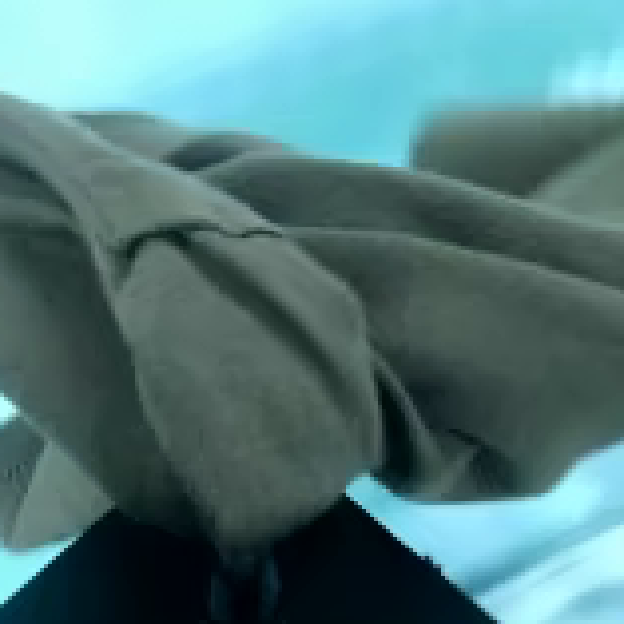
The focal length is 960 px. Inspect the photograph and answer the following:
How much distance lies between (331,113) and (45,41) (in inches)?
5.70

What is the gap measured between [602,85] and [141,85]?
0.244 m

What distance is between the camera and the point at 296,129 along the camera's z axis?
0.481 meters

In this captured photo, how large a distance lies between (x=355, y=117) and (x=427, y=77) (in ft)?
0.150

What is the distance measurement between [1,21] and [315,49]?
0.155 metres

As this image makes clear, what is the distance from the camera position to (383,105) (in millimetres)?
492

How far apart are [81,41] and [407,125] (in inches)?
6.61

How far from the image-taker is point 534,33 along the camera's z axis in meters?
0.514

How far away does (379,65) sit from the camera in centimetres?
49.6

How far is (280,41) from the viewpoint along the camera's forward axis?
1.594 ft

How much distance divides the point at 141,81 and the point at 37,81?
0.049 m

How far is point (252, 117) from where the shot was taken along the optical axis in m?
0.475

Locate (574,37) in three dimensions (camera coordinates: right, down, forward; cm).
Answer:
(13.9, -14.6, 51.8)

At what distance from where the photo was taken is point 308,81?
48.5 cm

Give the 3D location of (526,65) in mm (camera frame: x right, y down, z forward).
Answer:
(113, -130, 511)

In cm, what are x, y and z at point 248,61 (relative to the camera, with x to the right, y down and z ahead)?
(-3.2, -12.6, 48.0)

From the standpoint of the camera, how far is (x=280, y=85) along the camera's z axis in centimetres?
48.1

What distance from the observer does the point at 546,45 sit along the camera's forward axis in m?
0.514
